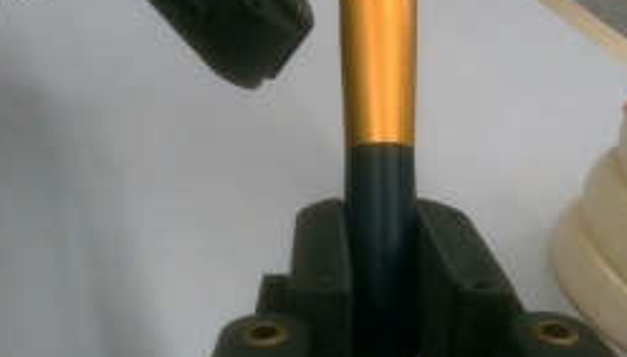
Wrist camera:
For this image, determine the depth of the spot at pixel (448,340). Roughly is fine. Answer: Looks like 7 centimetres.
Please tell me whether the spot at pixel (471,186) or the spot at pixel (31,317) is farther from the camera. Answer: the spot at pixel (471,186)
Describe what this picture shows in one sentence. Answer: A black gripper has a gold and dark rod between its fingers above a pale surface, with a black object at the upper left and a rounded cream-coloured object at the right edge.
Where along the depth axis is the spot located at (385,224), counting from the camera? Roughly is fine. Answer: It's 9 centimetres away.
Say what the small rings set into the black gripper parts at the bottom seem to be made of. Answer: They seem to be made of a brass-coloured metal.
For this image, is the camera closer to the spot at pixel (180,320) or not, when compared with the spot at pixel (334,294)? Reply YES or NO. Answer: NO.
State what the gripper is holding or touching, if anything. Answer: The gripper has a smooth rod, part gold and part dark, between its black fingers.
